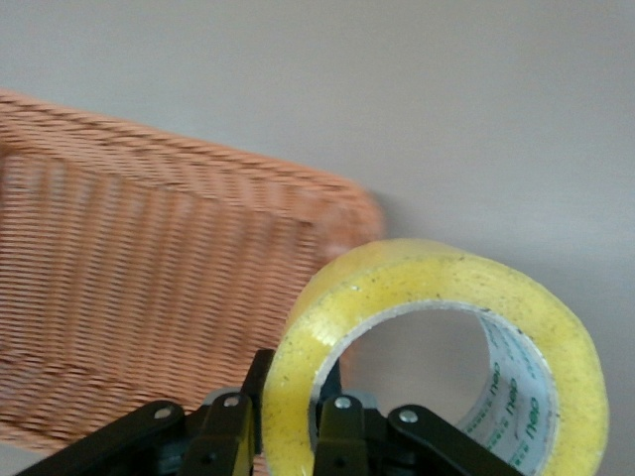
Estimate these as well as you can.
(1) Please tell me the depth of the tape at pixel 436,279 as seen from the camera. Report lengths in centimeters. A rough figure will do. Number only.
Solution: 12
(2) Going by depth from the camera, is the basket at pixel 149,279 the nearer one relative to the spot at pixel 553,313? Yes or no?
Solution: no
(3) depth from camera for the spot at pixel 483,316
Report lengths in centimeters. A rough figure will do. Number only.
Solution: 12
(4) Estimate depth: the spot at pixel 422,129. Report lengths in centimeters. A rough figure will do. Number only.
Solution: 29
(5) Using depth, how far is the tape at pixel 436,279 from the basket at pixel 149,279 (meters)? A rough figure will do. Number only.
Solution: 0.27
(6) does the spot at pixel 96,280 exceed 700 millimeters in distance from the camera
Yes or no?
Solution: no
